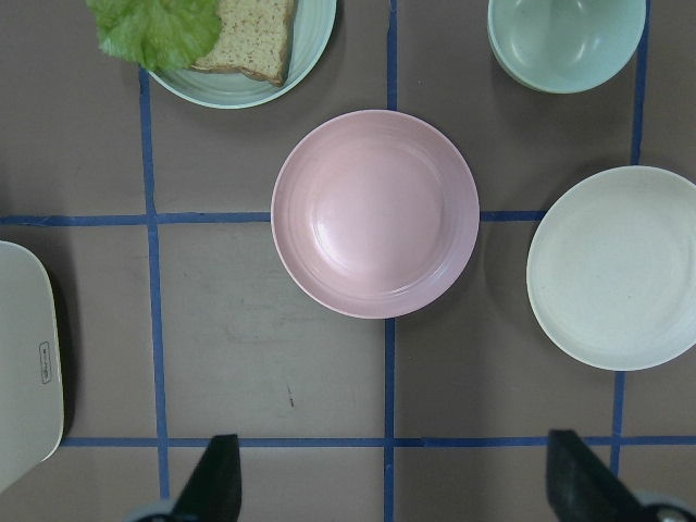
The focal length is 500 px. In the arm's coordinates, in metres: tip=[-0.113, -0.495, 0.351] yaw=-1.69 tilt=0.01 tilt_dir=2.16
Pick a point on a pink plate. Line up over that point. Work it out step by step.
Pink plate: pixel (375, 201)
Spot straight below the gripper: (367, 278)
Gap right in the image ≈ 0.009 m
Gap up in the image ≈ 0.079 m
Image right, in the arm's axes = (cos(yaw), sin(yaw)) = (cos(-1.69), sin(-1.69)) = (-0.119, -0.993)
Image up, in the arm's axes = (-sin(yaw), cos(yaw)) = (0.993, -0.119)
Move = gap right × image right + gap up × image up = 0.009 × (-0.119, -0.993) + 0.079 × (0.993, -0.119) = (0.077, -0.018) m
Target = tip + move = (-0.113, -0.495) + (0.077, -0.018) = (-0.036, -0.513) m
Length of the move = √(0.077² + (-0.018)²) = 0.079 m
Lined up before the move (within 0.02 m)? 0.079 ≥ 0.02, so no
